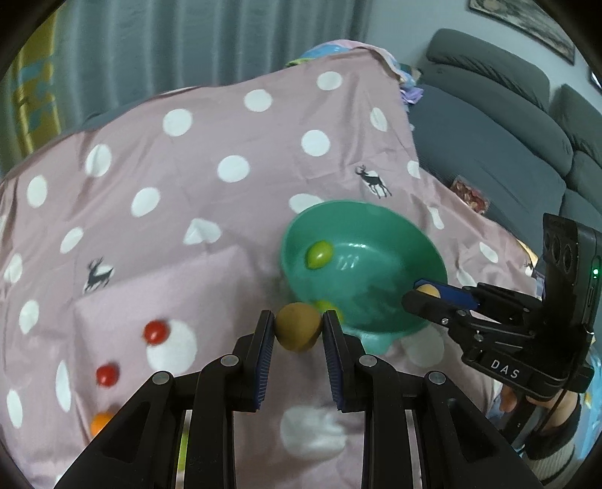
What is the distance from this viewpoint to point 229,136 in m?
0.458

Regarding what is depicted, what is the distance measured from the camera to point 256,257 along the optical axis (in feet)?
1.025

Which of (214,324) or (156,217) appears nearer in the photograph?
(214,324)

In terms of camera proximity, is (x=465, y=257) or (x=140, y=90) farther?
(x=140, y=90)

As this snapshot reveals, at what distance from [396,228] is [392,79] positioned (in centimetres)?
48.9

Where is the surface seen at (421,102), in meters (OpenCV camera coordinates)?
(0.426, -0.537, 0.587)

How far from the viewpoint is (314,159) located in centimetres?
50.2

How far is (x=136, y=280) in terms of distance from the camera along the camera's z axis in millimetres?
254

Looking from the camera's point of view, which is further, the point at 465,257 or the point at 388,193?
the point at 388,193

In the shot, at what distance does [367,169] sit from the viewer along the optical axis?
51.5 centimetres

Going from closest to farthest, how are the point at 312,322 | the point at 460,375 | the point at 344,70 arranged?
the point at 312,322 → the point at 460,375 → the point at 344,70

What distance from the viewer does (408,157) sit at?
56.7 cm

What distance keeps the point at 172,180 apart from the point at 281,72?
0.399 metres

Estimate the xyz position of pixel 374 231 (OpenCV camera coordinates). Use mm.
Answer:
(115, -39, 340)

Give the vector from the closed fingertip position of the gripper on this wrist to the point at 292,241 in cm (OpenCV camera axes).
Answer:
(-0.8, -5.3, 14.9)

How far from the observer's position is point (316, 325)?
10.9cm

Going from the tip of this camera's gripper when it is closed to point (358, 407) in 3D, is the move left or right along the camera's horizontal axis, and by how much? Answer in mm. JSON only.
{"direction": "right", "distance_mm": 20}

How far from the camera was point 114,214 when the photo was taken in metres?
0.362

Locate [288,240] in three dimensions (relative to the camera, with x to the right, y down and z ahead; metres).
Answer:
(-0.012, -0.018, 0.268)

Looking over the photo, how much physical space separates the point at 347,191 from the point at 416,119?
425 mm

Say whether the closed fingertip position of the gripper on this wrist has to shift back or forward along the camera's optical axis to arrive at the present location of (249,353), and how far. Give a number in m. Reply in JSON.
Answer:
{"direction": "back", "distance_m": 0.048}

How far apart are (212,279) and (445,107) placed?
2.800ft

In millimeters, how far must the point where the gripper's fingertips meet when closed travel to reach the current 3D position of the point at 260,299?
134

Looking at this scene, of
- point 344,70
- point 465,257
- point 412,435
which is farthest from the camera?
point 344,70

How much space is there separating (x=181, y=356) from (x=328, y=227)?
10.36 inches

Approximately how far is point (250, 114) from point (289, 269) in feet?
1.392

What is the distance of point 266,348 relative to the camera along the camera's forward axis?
0.297 feet
